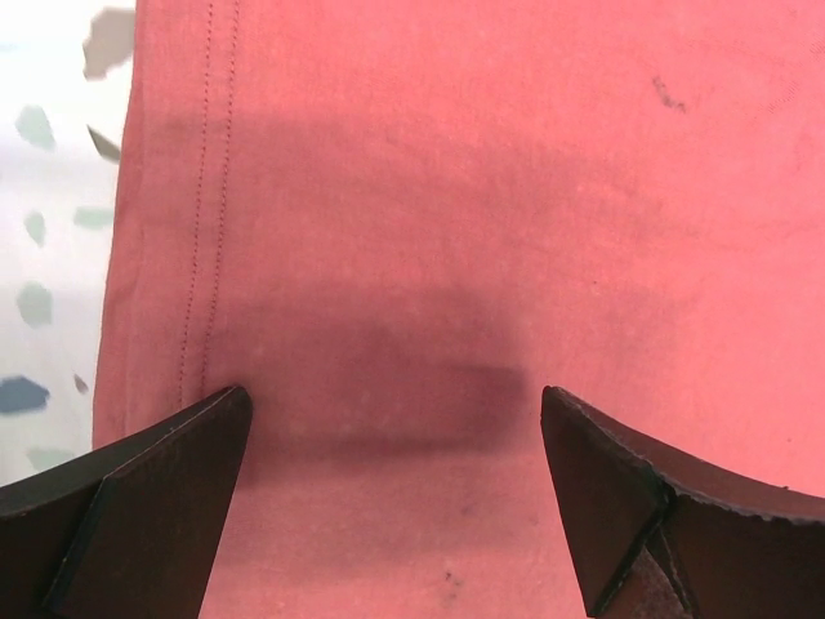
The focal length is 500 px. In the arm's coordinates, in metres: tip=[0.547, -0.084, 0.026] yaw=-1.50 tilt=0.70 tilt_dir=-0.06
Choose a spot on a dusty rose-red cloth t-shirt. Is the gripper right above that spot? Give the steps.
Dusty rose-red cloth t-shirt: at (405, 213)
Where the gripper would land: (391, 390)
Error right in the picture ≈ 0.004 m
Error up in the picture ≈ 0.053 m
Picture right, in the arm's axes = (cos(yaw), sin(yaw)) = (cos(-1.50), sin(-1.50)) = (0.071, -0.997)
Picture up, in the arm's axes = (-sin(yaw), cos(yaw)) = (0.997, 0.071)
Move = error right * picture right + error up * picture up = 0.004 * (0.071, -0.997) + 0.053 * (0.997, 0.071) = (0.053, 0.000) m
New position = tip + move = (0.547, -0.084) + (0.053, 0.000) = (0.600, -0.084) m
Distance to move = sqrt(0.053^2 + 0.000^2) = 0.053 m
Lined up (within 0.02 m)? 0.053 >= 0.02, so no
